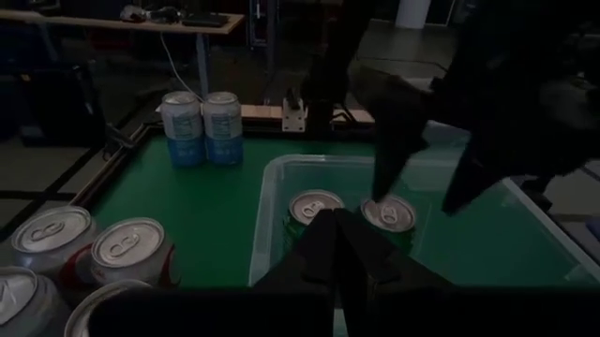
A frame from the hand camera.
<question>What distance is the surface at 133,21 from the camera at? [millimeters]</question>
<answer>around 2146 millimeters</answer>
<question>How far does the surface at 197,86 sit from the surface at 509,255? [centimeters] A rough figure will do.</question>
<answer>around 292 centimeters</answer>
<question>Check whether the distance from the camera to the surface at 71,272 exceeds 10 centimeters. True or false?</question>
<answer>true</answer>
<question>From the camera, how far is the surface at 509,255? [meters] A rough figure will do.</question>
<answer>around 0.31 meters</answer>
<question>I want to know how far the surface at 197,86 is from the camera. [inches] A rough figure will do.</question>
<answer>around 111 inches</answer>
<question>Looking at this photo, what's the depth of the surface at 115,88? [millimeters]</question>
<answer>around 2843 millimeters</answer>
